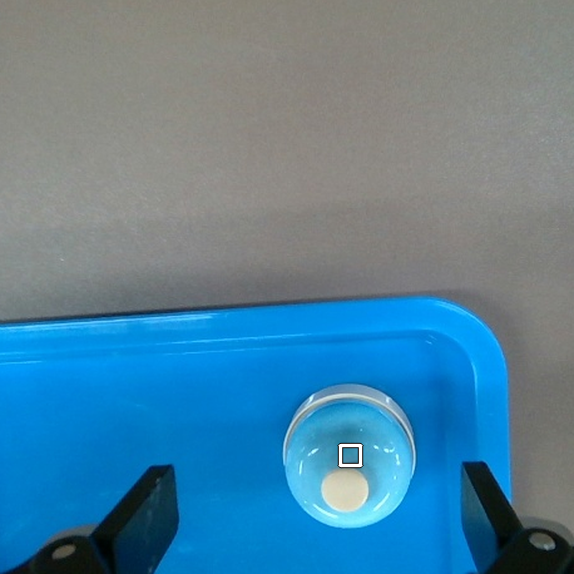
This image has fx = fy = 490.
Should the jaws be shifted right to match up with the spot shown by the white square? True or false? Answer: true
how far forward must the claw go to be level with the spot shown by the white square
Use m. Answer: 0.041 m
